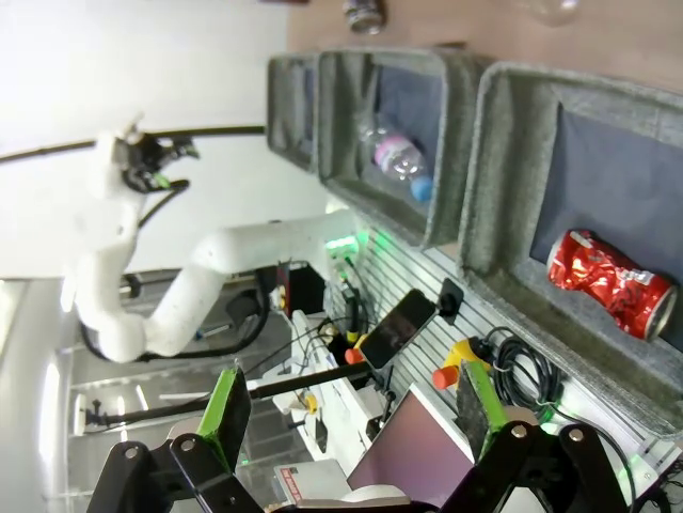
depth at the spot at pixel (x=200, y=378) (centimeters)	346.8
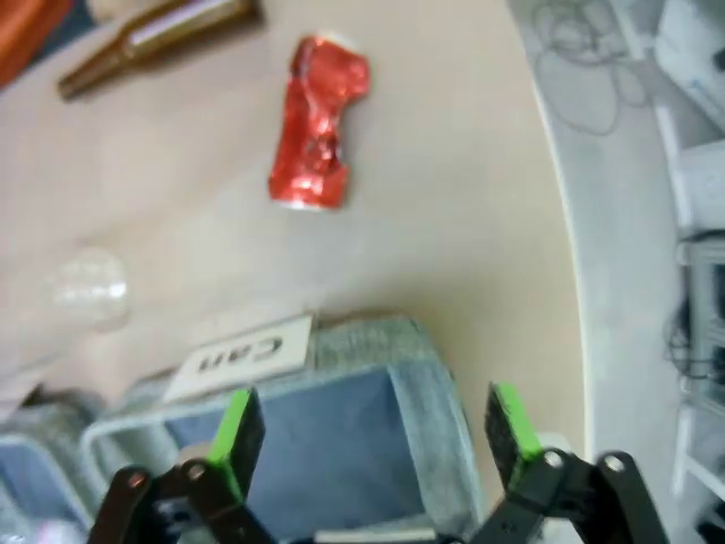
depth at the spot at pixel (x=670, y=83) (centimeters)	109.8
